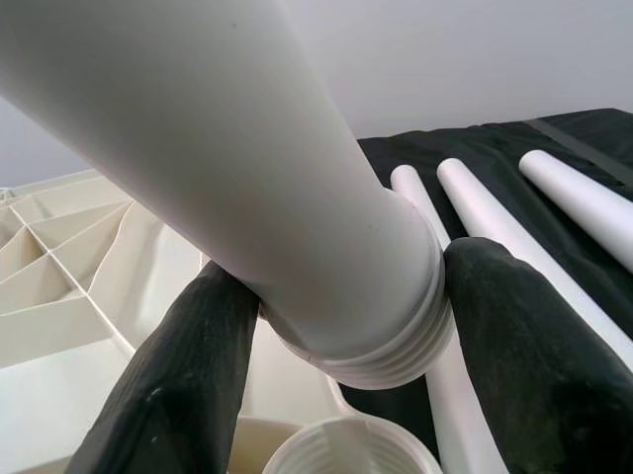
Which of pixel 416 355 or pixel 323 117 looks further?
pixel 416 355

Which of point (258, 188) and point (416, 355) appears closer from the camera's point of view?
point (258, 188)

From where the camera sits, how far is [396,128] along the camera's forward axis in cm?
53.6

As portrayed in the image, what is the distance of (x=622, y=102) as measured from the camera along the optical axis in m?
0.476

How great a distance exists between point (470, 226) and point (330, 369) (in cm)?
22.4

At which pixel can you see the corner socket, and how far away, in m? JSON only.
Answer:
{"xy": [346, 454], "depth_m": 0.126}

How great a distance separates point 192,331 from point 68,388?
20.5 cm

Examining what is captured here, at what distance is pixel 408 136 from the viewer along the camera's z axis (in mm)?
525

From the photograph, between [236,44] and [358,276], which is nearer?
[236,44]

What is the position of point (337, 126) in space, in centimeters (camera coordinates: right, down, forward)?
(0.4, -1.8, 6.8)

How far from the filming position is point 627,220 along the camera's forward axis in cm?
24.3

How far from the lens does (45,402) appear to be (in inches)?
8.30

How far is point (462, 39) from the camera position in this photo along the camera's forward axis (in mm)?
481

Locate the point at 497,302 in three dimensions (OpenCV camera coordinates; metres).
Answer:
(0.031, 0.012, 0.068)

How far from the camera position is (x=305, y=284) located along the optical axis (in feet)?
0.245

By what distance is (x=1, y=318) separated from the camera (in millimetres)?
248

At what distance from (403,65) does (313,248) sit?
497 mm

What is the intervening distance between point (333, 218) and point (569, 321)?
4.0 centimetres
